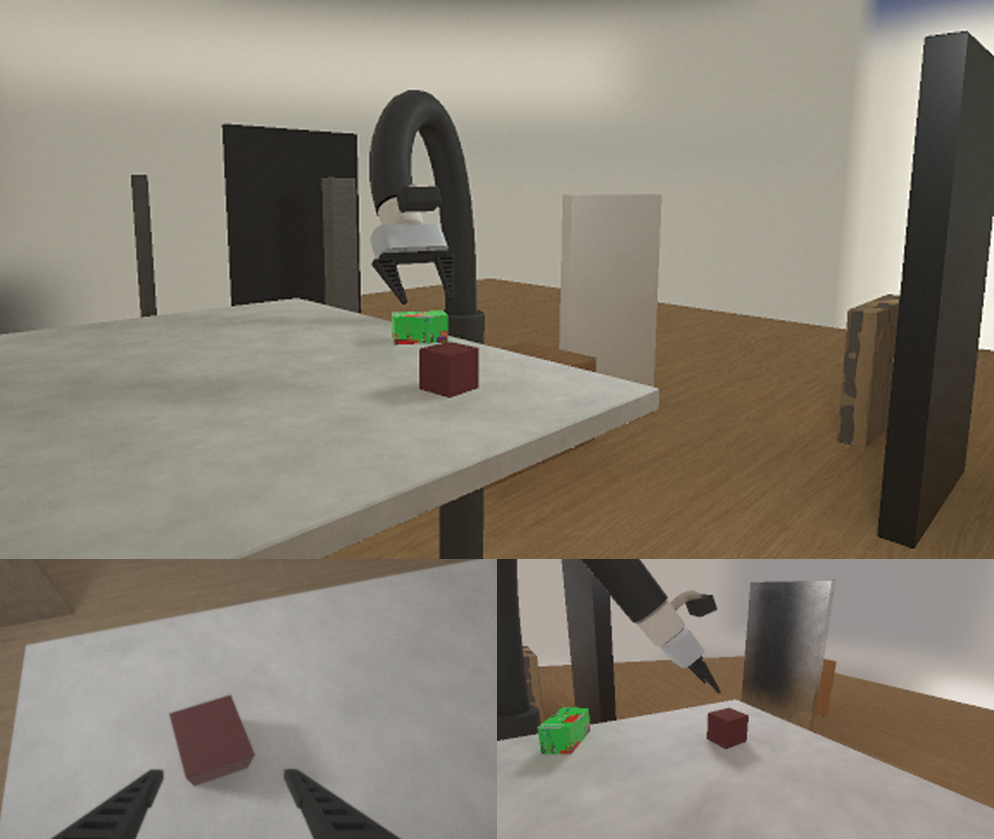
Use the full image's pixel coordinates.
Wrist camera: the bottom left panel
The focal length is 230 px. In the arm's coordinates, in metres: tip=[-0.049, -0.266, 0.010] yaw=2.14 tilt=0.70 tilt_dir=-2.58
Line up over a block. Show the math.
Block: pixel (211, 739)
Where the gripper would land if it went straight down: (223, 792)
Offset right in the picture ≈ -0.008 m
Offset up in the picture ≈ 0.034 m
Picture right, in the arm's axes = (cos(yaw), sin(yaw)) = (cos(2.14), sin(2.14)) = (-0.539, 0.842)
Picture up, in the arm's axes = (-sin(yaw), cos(yaw)) = (-0.842, -0.539)
Move = offset right * picture right + offset up * picture up = -0.008 * (-0.539, 0.842) + 0.034 * (-0.842, -0.539) = (-0.024, -0.025) m
Target = tip + move = (-0.049, -0.266) + (-0.024, -0.025) = (-0.073, -0.291) m
Distance to move = sqrt((-0.024)^2 + (-0.025)^2) = 0.035 m
Lined up already (within 0.02 m)? 0.035 >= 0.02, so no
